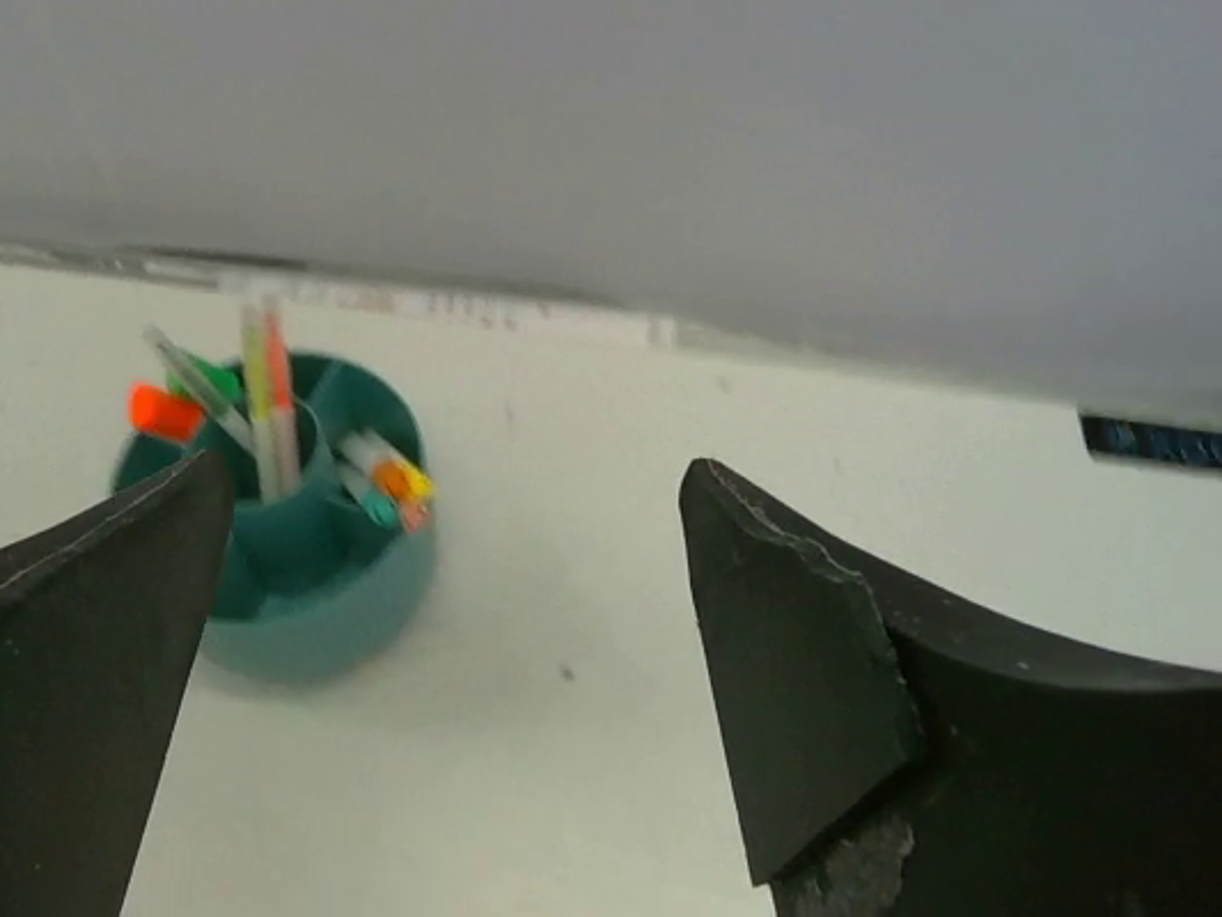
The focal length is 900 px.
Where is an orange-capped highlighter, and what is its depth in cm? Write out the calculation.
Pixel: (161, 413)
Opposite edges: (132, 403), (198, 429)
Size in pixels = √((198 − 132)² + (429 − 403)²) = 71 px
True size ≈ 3.3 cm
Depth = focal length × true size ÷ size in pixels = 900 × 3.3 ÷ 71 = 41.8 cm
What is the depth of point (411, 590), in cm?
44.5
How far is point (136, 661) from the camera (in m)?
0.11
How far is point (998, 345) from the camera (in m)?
0.57
